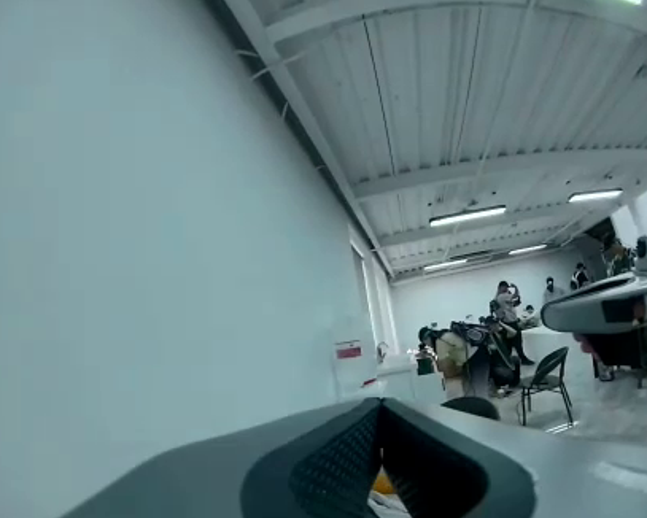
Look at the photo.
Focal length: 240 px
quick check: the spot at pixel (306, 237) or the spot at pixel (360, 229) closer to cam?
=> The spot at pixel (306, 237).
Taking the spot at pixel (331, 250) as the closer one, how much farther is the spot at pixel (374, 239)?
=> 6.1 ft.
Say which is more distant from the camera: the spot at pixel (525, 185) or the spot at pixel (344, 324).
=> The spot at pixel (525, 185).
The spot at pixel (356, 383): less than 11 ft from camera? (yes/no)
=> Yes.
